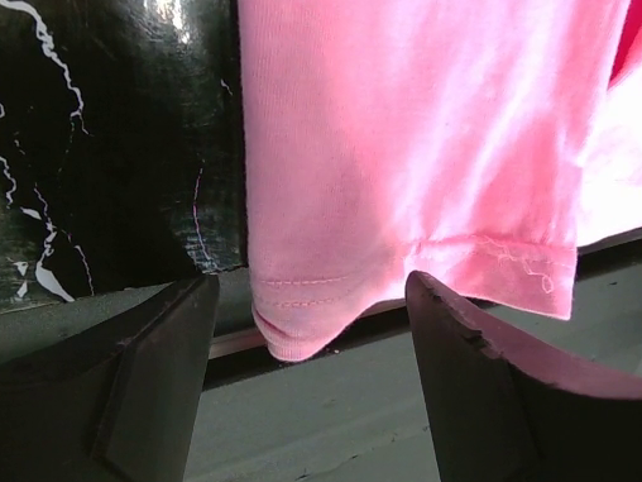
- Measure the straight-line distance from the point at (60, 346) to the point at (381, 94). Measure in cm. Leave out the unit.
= 8.7
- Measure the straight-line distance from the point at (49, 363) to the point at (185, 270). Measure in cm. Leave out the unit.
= 5.4
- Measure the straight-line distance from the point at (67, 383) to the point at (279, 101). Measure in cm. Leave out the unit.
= 7.0
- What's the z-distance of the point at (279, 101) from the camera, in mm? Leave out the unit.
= 108
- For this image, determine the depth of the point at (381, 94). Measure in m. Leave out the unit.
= 0.118
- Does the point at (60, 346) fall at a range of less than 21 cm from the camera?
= Yes
